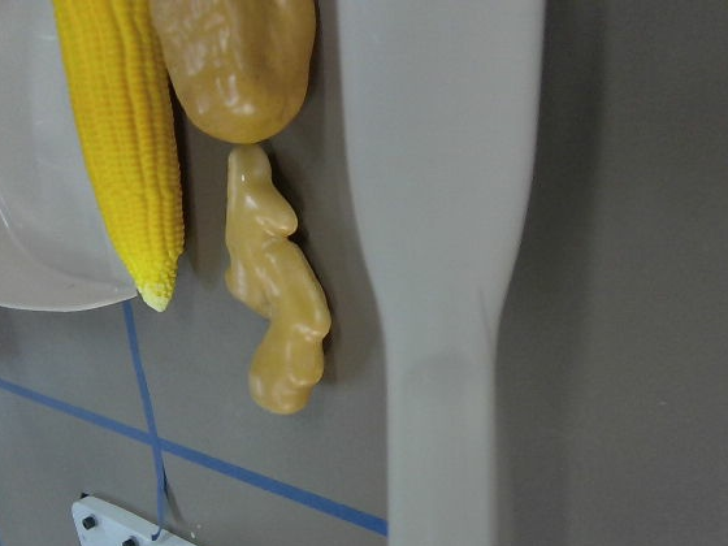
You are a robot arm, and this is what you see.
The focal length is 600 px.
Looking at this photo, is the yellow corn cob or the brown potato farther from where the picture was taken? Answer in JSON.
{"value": "yellow corn cob"}
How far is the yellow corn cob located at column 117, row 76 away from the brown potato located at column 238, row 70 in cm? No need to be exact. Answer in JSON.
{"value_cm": 10}
